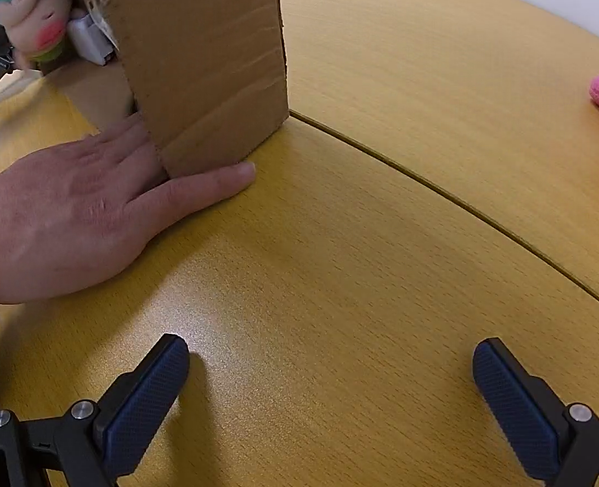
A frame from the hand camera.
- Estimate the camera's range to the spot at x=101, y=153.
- 6.1in
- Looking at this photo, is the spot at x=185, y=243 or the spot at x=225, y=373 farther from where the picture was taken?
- the spot at x=185, y=243
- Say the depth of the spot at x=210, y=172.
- 6.1in
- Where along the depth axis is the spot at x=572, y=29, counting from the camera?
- 15.9in
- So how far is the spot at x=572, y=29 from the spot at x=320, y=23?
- 22.2in
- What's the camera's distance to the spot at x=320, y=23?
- 12.3in
